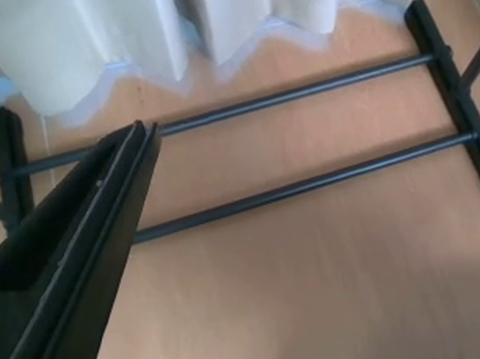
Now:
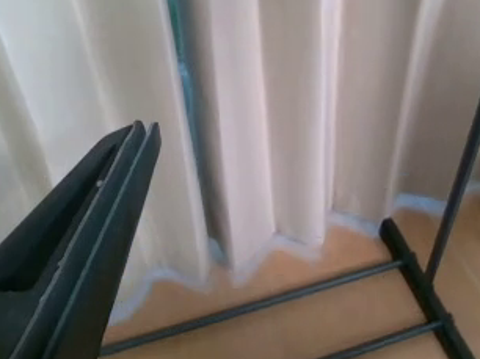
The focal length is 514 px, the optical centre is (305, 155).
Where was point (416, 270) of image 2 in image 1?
[450, 69]
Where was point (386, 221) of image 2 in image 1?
[416, 3]
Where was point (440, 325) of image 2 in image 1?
[473, 137]
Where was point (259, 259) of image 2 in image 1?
[250, 46]
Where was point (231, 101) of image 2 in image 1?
out of view
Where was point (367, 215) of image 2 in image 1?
out of view
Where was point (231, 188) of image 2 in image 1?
out of view
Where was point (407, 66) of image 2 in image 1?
out of view
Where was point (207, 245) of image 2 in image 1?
[178, 29]
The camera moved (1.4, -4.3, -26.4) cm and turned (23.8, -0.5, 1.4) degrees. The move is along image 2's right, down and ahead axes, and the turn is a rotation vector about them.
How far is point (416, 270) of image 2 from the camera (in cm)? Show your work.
In image 1: (450, 69)
Lens distortion: small
Corrected for the turn = (450, 69) rotated by (-23.8, 0.5, -1.4) degrees = (458, 282)
Disparity in x = 458 − 416 = 42 px
Pixels from centre = 458 − 305 = 153 px
Depth = (focal length × move right − pixels from centre × move ahead) ÷ disparity = (514 × 1.4 − 153 × (-26.4)) ÷ 42 = (719.6 − (-4039.2)) ÷ 42 = 4758.8 ÷ 42 = 113.3 cm
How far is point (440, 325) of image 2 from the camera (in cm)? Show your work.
In image 1: (473, 137)
Lens distortion: small
Corrected for the turn = (473, 137) rotated by (-23.8, 0.5, -1.4) degrees = (493, 356)
Disparity in x = 493 − 440 = 53 px
Pixels from centre = 493 − 305 = 188 px
Depth = (focal length × move right − pixels from centre × move ahead) ÷ disparity = (514 × 1.4 − 188 × (-26.4)) ÷ 53 = (719.6 − (-4963.2)) ÷ 53 = 5682.8 ÷ 53 = 107.2 cm
